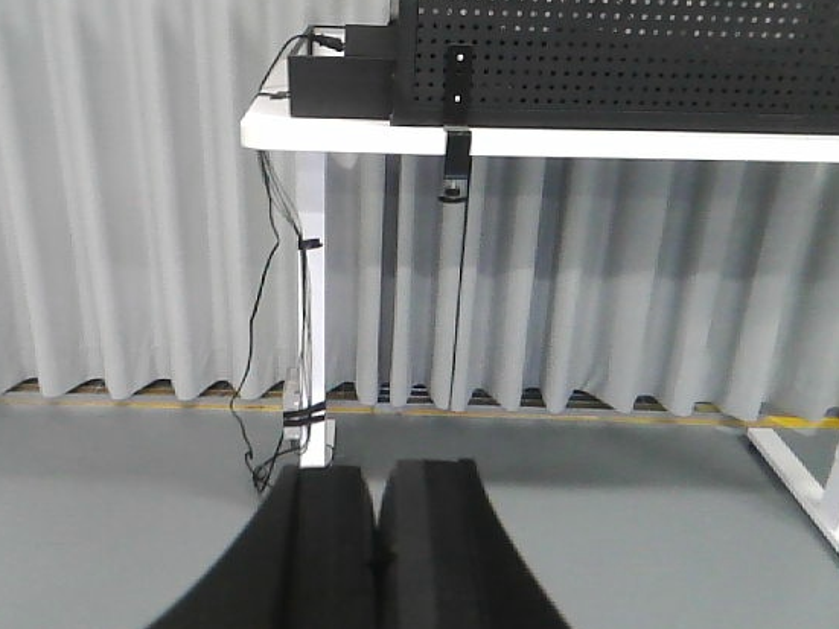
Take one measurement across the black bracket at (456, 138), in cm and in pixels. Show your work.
Physical size ≈ 17.6 cm
Opposite edges: (454, 201), (459, 46)
Size in pixels = √((459 - 454)² + (201 - 46)²) = 155 px
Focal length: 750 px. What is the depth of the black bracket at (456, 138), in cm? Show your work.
Depth = focal length × physical size / size in pixels = 750 × 17.6 / 155 = 85.2 cm
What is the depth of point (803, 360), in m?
1.843
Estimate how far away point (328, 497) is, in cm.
10.6
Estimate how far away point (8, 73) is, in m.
1.540
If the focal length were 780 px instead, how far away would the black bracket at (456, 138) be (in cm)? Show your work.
Depth = focal length × physical size / size in pixels = 780 × 17.6 / 155 = 88.6 cm
